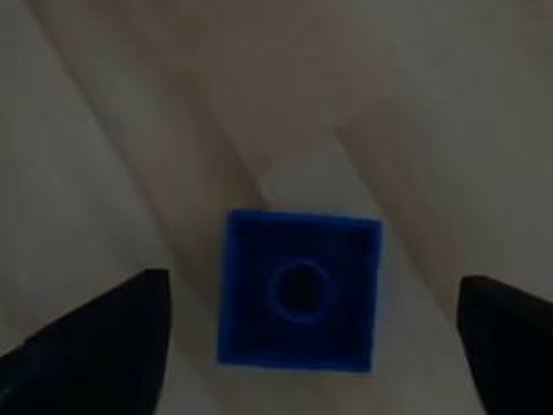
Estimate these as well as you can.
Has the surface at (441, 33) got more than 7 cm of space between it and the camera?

Yes

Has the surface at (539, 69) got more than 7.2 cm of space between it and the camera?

Yes

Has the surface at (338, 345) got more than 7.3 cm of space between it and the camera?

Yes

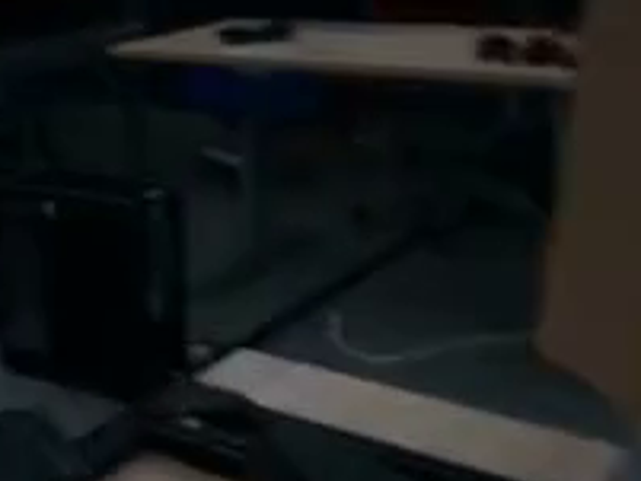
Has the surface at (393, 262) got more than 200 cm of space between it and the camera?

Yes

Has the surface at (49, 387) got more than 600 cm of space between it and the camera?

No

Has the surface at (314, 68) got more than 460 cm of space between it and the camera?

No

